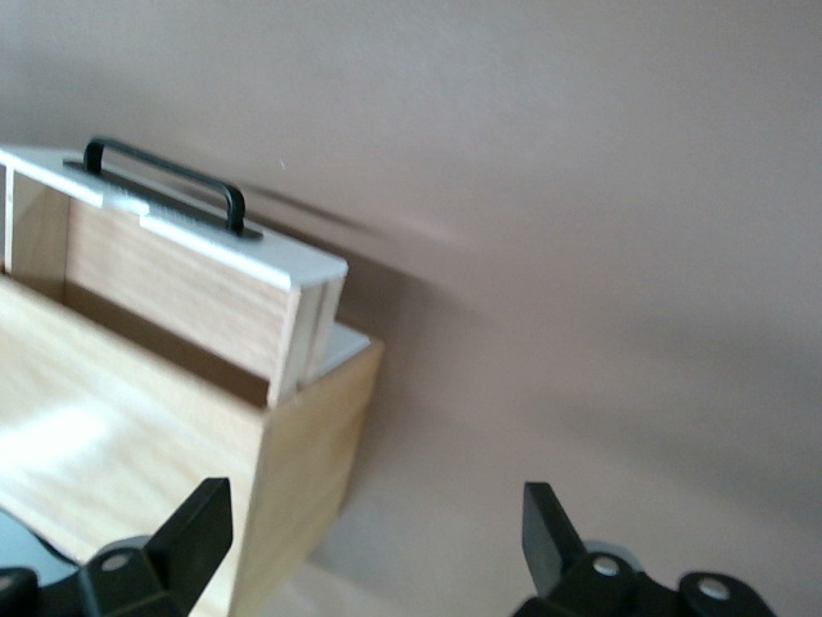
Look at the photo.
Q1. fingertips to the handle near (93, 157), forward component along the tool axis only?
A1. Close to 28.2 cm.

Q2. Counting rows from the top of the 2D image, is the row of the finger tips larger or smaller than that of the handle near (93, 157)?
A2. The row number is larger for the finger tips.

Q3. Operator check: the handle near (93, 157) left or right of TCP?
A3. Left!

